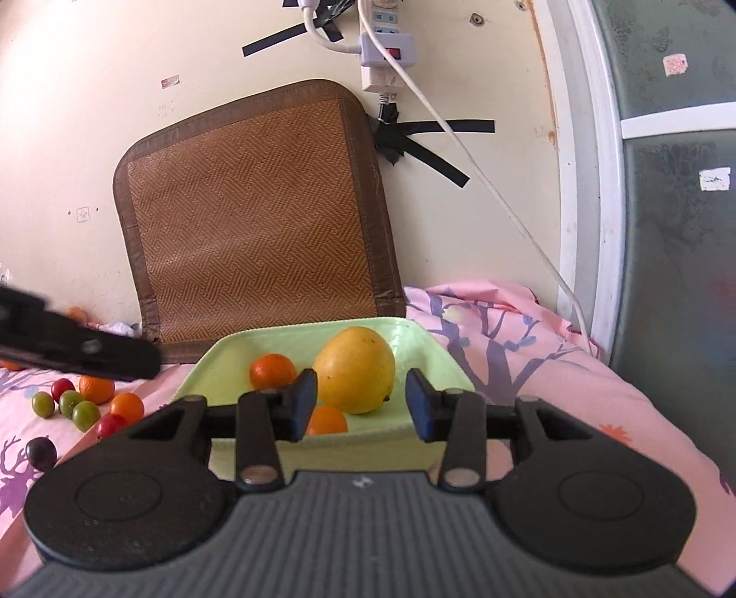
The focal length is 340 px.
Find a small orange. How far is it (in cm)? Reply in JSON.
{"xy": [272, 370], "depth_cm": 26.6}
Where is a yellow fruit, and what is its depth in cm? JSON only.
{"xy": [356, 368], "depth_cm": 22.1}
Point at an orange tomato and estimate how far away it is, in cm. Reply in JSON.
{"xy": [126, 405], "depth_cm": 22.5}
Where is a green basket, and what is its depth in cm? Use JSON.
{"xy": [379, 441], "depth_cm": 14.9}
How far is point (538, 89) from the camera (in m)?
0.39
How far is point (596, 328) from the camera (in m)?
0.37
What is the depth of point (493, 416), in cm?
8.5
